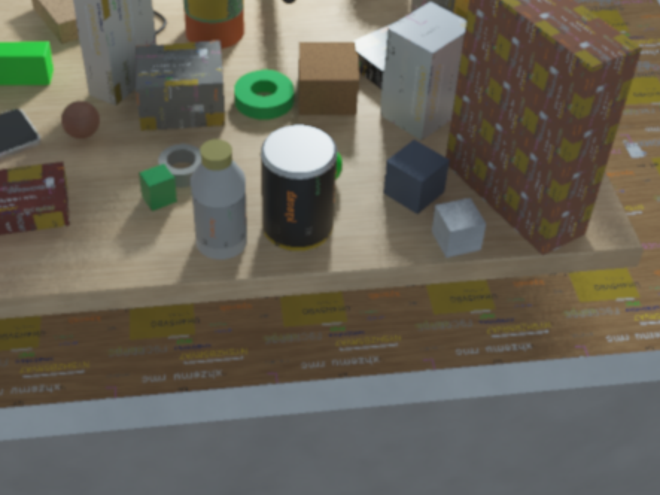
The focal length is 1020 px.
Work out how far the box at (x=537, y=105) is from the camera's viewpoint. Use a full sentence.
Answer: Seen from the camera, the box at (x=537, y=105) lies at a depth of 950 millimetres.
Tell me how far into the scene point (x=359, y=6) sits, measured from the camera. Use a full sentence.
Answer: Point (x=359, y=6) is at a depth of 1334 millimetres.
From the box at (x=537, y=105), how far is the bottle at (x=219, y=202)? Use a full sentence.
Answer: Taking depth into account, the box at (x=537, y=105) and the bottle at (x=219, y=202) are 310 millimetres apart.
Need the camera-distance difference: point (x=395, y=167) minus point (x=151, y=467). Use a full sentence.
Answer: Along the optical axis, point (x=395, y=167) is offset behind point (x=151, y=467) by 482 millimetres.
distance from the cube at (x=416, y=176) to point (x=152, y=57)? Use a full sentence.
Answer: The real-world distance between the cube at (x=416, y=176) and point (x=152, y=57) is approximately 338 millimetres.
